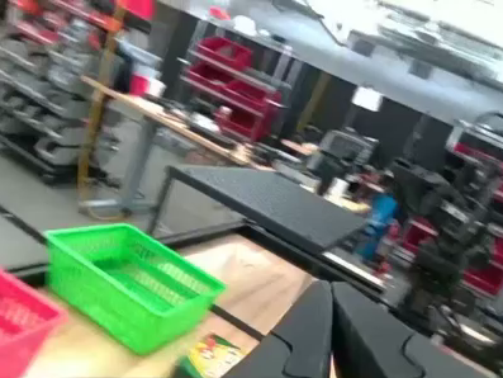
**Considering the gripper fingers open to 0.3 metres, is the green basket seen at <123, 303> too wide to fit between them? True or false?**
False

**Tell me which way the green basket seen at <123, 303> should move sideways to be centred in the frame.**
right

